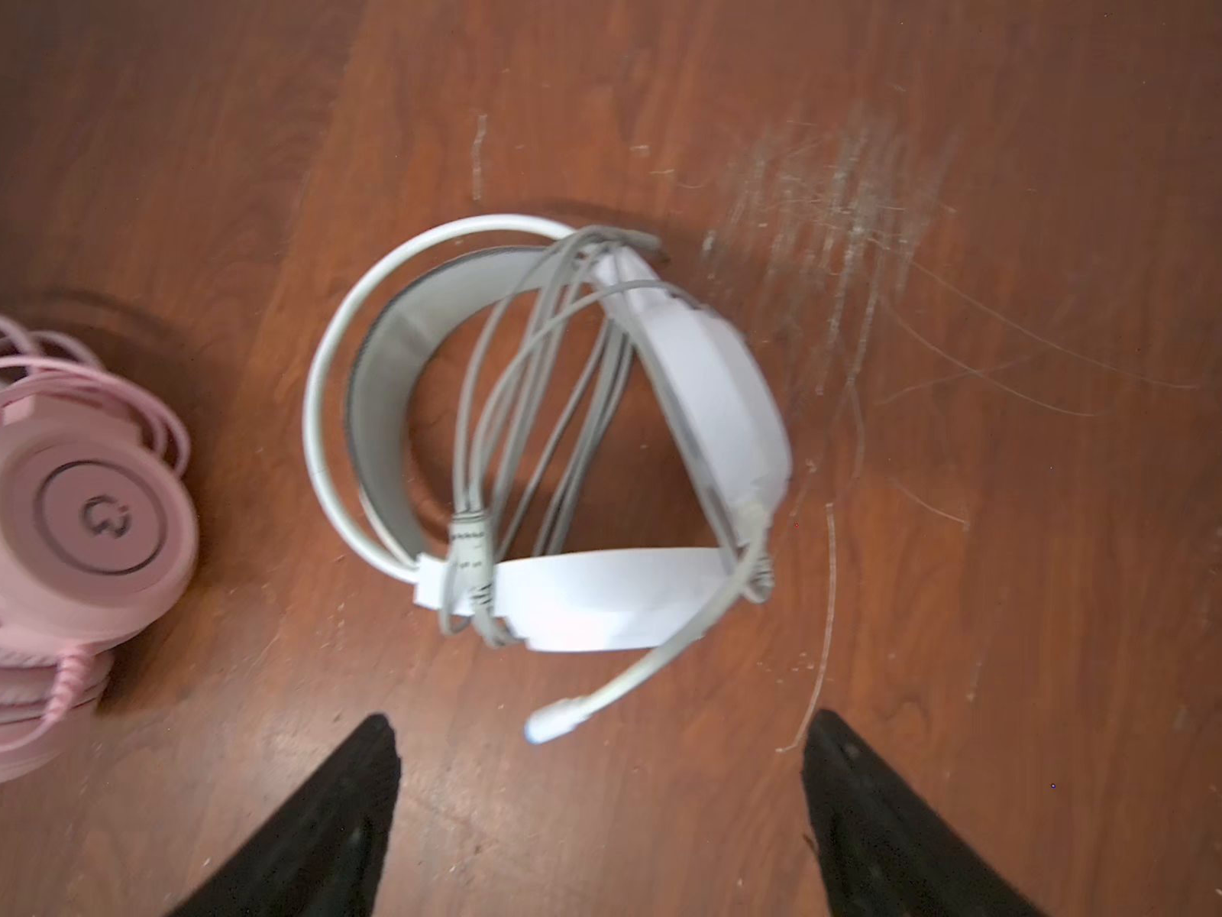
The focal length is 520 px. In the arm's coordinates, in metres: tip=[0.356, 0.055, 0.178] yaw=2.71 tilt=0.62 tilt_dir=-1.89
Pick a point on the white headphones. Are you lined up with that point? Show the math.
White headphones: at (569, 594)
Going straight down, the gripper lands at: (610, 640)
Error right in the picture ≈ -0.014 m
Error up in the picture ≈ 0.014 m
Picture right, in the arm's axes = (cos(yaw), sin(yaw)) = (cos(2.71), sin(2.71)) = (-0.908, 0.418)
Picture up, in the arm's axes = (-sin(yaw), cos(yaw)) = (-0.418, -0.908)
Move = error right × picture right + error up × picture up = -0.014 × (-0.908, 0.418) + 0.014 × (-0.418, -0.908) = (0.007, -0.019) m
Target = tip + move = (0.356, 0.055) + (0.007, -0.019) = (0.363, 0.036) m
Distance to move = √(0.007² + (-0.019)²) = 0.02025 m
Lined up (within 0.02 m)? 0.02025 ≥ 0.02, so no
